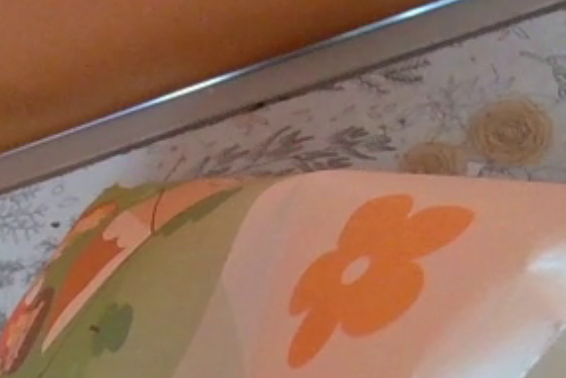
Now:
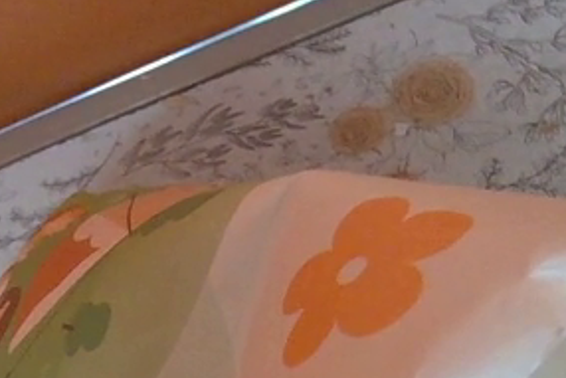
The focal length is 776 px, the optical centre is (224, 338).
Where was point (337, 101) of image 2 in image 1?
[410, 134]
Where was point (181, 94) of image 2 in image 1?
[250, 112]
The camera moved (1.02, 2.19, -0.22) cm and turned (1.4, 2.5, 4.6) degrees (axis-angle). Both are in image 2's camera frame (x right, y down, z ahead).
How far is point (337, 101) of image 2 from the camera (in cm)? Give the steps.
Same point in image 1: (410, 134)
Lens distortion: small
Corrected for the turn = (410, 134) rotated by (-1.4, -2.5, -4.6) degrees = (358, 143)
Disparity in y = 143 - 101 = 42 px
Pixels from centre = 143 - 338 = -195 px
Depth = (focal length * move down - pixels from centre * move ahead) / disparity = (776 * 2.19 - (-195) * (-0.22)) / 42 = (1699.44 - 42.9) / 42 = 1656.54 / 42 = 39.4 cm
